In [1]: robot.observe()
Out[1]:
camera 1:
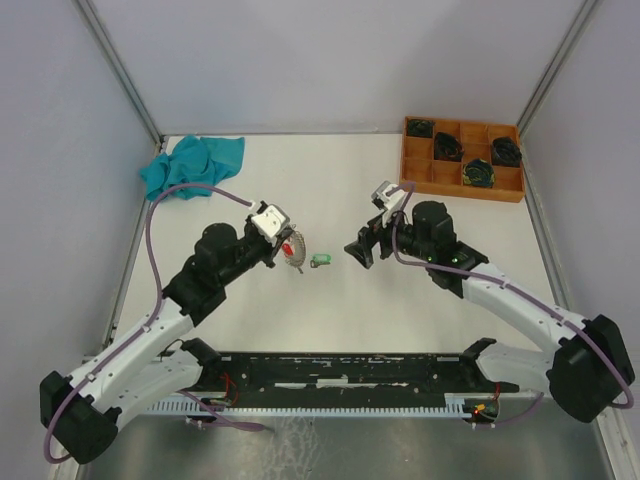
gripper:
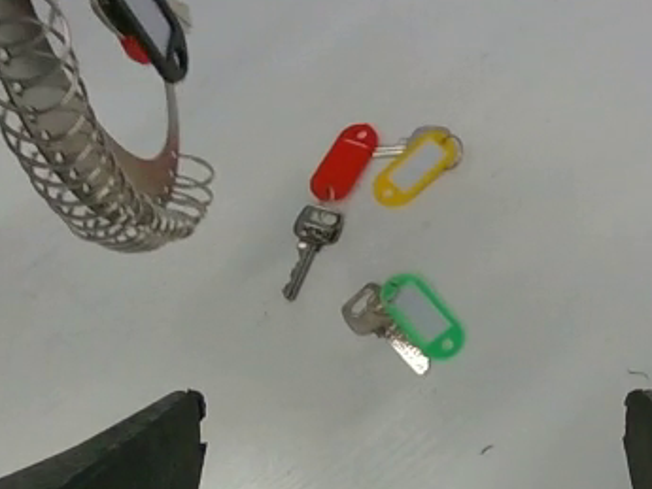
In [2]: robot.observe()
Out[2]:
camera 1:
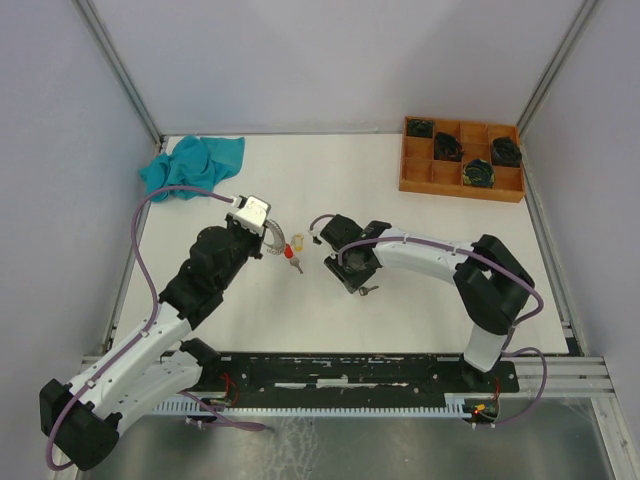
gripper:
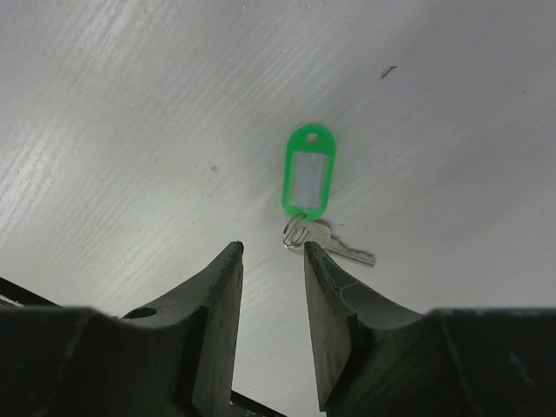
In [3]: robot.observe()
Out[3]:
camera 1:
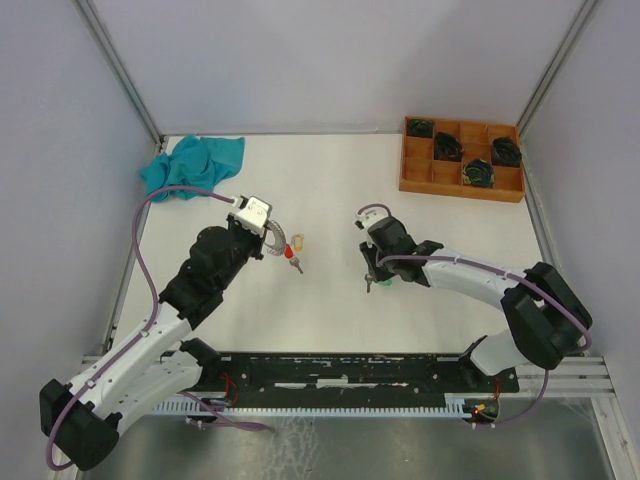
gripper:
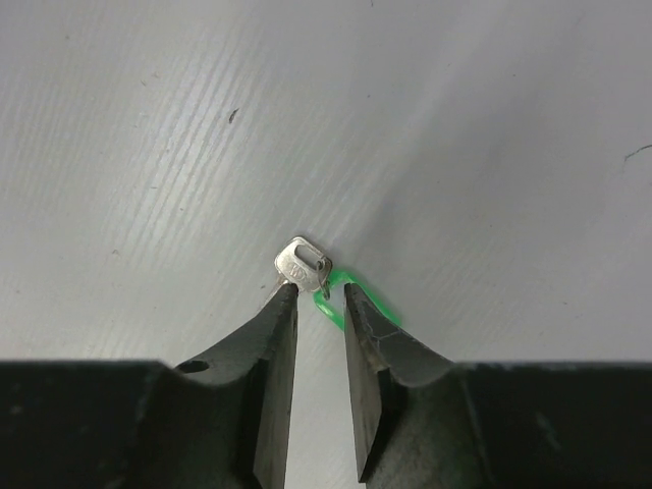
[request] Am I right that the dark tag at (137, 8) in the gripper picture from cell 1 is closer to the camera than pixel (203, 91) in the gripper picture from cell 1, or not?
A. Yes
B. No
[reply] A. Yes
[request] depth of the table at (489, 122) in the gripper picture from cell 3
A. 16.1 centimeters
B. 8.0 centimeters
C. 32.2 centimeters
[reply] A. 16.1 centimeters
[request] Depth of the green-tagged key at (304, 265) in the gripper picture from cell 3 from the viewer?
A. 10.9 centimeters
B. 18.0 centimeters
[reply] B. 18.0 centimeters
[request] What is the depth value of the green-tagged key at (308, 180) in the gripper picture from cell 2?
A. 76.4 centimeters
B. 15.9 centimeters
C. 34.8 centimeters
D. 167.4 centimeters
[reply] B. 15.9 centimeters
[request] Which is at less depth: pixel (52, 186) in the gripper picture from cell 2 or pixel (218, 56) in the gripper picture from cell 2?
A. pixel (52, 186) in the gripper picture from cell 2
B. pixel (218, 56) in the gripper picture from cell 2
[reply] B. pixel (218, 56) in the gripper picture from cell 2
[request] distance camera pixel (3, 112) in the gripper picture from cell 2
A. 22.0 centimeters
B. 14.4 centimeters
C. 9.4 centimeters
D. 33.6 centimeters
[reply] B. 14.4 centimeters
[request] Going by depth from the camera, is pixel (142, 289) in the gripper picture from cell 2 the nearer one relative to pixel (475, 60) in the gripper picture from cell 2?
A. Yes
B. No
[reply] B. No
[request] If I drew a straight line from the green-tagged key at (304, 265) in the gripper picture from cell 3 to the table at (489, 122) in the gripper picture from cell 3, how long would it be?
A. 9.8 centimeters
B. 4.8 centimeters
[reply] A. 9.8 centimeters
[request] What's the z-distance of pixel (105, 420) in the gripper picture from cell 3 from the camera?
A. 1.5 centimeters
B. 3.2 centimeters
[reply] B. 3.2 centimeters
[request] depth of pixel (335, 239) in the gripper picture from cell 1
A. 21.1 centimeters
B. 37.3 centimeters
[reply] B. 37.3 centimeters
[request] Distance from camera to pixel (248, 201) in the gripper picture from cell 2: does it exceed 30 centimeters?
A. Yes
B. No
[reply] B. No
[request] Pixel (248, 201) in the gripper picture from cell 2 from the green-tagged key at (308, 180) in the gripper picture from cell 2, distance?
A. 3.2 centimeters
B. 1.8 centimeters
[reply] A. 3.2 centimeters
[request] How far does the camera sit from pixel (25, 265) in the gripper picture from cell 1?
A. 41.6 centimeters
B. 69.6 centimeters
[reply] A. 41.6 centimeters
